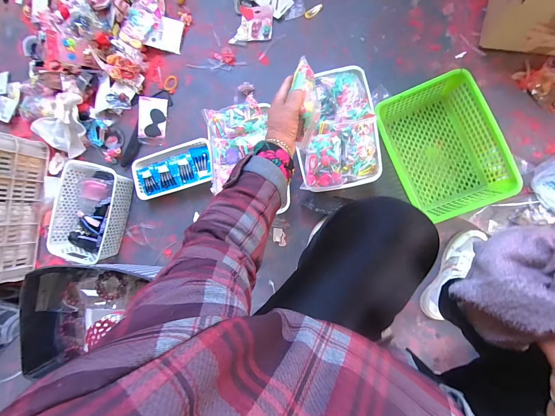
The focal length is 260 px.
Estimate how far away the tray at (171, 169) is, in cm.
81.6
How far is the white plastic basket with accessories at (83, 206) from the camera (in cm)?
83.5
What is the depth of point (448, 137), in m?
0.633
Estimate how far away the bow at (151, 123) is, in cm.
85.3
